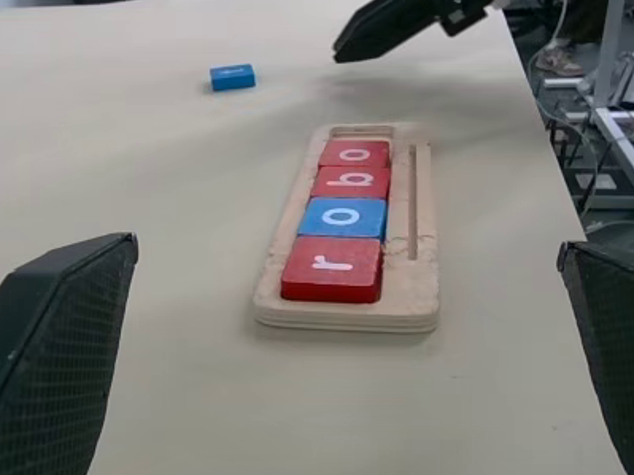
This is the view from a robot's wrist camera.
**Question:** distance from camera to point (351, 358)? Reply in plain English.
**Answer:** Point (351, 358) lies at roughly 18.8 cm from the camera.

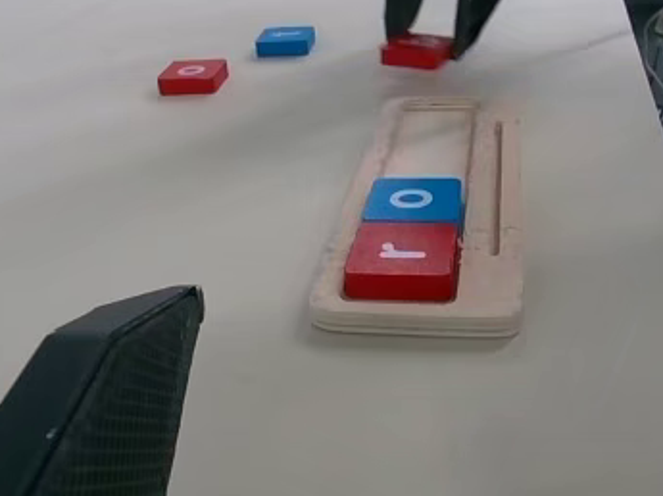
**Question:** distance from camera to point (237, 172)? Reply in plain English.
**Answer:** Point (237, 172) lies at roughly 31.0 cm from the camera.

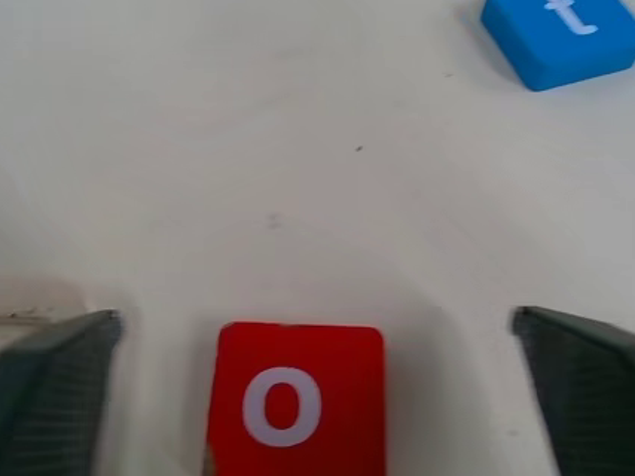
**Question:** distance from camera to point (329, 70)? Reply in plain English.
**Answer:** Point (329, 70) lies at roughly 15.9 cm from the camera.

